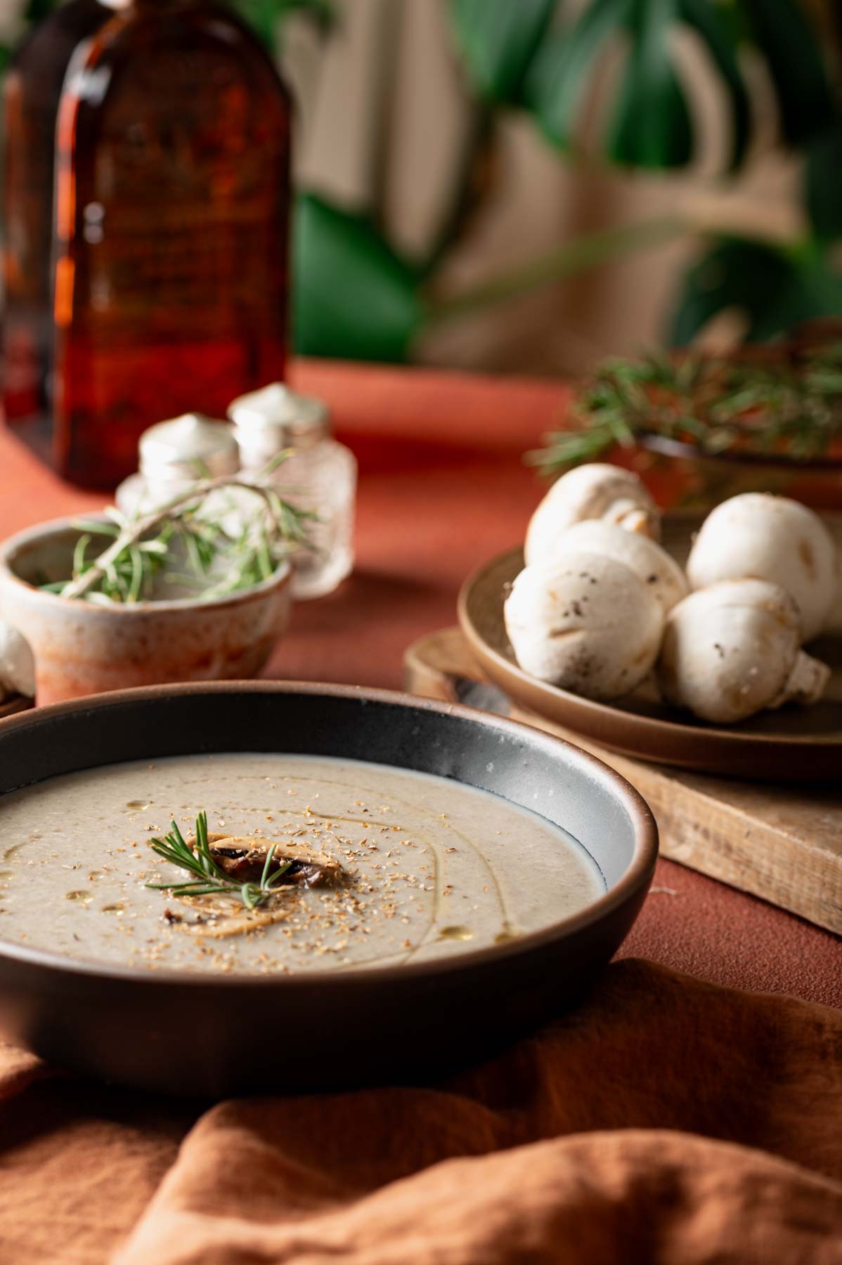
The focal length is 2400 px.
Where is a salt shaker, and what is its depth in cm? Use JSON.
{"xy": [303, 476], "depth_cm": 98.0}
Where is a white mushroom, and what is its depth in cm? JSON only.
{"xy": [737, 651], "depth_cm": 75.9}
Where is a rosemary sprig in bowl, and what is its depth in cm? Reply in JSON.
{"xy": [188, 545], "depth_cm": 85.4}
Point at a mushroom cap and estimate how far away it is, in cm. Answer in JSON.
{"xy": [584, 625], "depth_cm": 75.8}
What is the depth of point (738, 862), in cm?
74.4
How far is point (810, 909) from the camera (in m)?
0.728
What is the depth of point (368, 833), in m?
0.675
